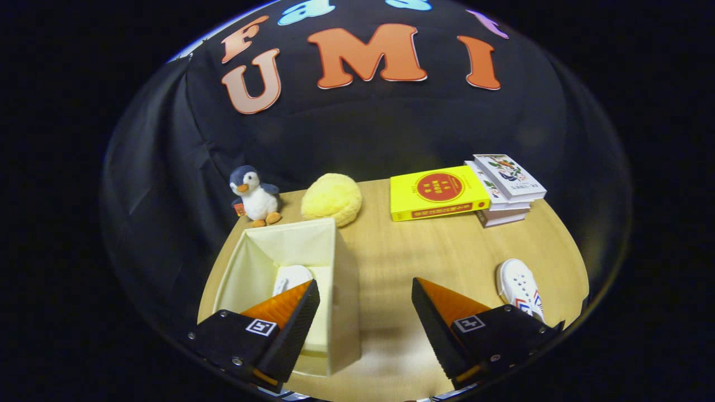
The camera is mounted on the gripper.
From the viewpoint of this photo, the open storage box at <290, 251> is 337 millimetres away.
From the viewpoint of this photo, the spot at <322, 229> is 288 millimetres away.
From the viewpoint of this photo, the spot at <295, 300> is 106 millimetres away.
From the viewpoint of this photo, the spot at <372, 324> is 272 millimetres away.
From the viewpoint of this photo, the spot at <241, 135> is 649 millimetres away.
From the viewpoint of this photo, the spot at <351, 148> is 653 millimetres away.
